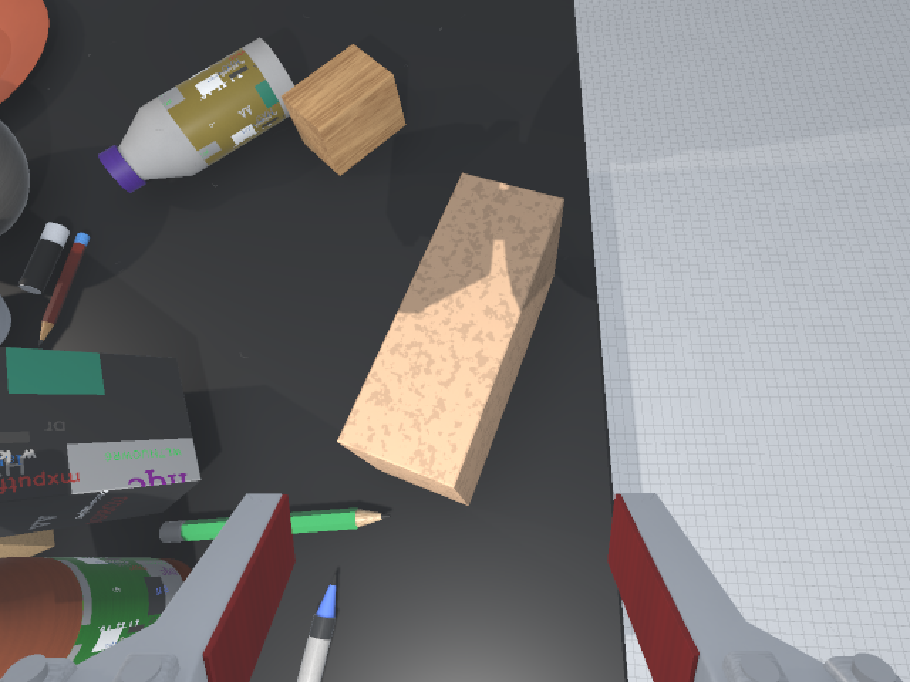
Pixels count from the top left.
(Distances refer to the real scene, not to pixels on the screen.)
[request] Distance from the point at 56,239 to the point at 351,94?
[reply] 232 millimetres.
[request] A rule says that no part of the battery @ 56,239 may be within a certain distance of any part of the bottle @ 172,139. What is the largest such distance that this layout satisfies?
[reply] 52 millimetres.
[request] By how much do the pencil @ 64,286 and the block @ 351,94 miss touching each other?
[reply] 167 millimetres.
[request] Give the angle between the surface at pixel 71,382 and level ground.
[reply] 55°.
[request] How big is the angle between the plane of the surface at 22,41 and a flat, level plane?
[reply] 18°.
